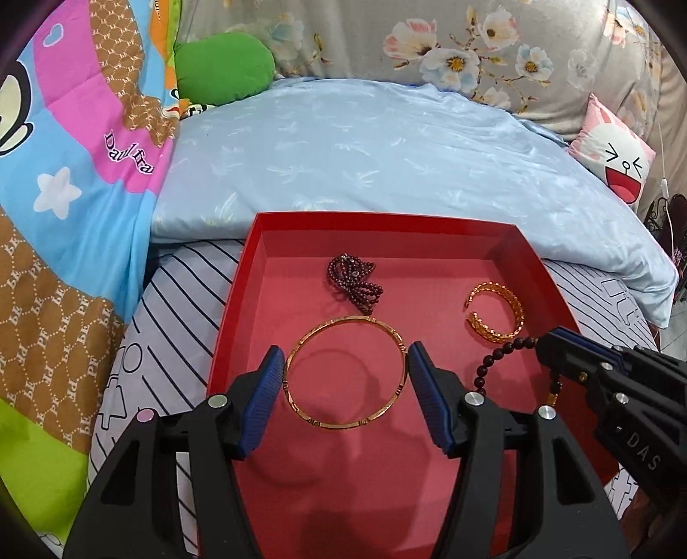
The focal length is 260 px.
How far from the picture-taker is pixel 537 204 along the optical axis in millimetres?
280

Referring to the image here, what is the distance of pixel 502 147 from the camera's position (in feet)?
1.431

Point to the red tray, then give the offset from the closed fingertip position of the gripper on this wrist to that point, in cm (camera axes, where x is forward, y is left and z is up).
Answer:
(429, 257), offset (10.8, -8.1, 5.5)

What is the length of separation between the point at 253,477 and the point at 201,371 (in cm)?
8.1

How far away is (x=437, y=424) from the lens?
73mm

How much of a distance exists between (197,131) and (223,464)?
52.8 centimetres

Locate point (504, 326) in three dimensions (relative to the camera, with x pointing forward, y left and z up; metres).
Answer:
(0.193, -0.137, -0.040)

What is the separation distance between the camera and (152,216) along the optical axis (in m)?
0.217

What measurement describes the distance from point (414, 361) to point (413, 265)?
0.137 meters

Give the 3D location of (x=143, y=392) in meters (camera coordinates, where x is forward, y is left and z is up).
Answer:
(0.139, 0.146, -0.083)

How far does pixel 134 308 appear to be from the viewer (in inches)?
7.82

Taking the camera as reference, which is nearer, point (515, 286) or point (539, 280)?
point (539, 280)

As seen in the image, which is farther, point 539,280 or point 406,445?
point 539,280

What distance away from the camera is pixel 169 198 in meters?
0.234

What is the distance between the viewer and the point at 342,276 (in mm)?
210

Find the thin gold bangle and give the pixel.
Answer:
(345, 372)

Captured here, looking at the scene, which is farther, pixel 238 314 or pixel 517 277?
pixel 517 277

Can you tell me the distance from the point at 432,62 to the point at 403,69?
110mm

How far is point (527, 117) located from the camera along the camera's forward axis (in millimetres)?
709
